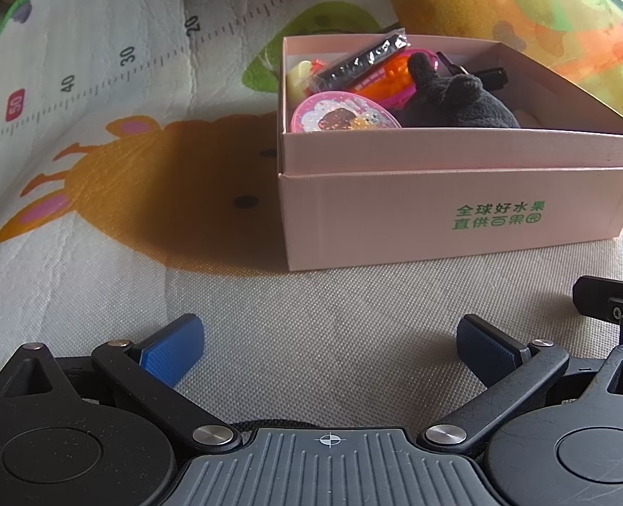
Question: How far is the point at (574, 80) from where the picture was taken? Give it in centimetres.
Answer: Depth: 32.3 cm.

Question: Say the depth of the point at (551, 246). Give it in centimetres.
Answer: About 18.7 cm from the camera.

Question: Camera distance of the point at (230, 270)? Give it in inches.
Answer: 7.4 in or so.

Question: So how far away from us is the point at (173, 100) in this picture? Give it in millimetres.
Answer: It's roughly 374 mm from the lens.

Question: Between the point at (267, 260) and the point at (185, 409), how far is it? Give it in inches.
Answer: Around 4.9 in, point to point.

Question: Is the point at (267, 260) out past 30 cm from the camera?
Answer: no

